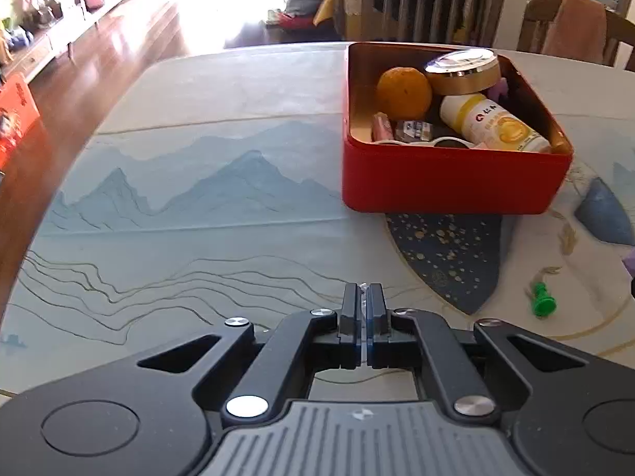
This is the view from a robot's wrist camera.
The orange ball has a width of 0.052 metres.
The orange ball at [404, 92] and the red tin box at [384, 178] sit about 0.106 metres from each other.
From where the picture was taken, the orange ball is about 0.337 metres away.
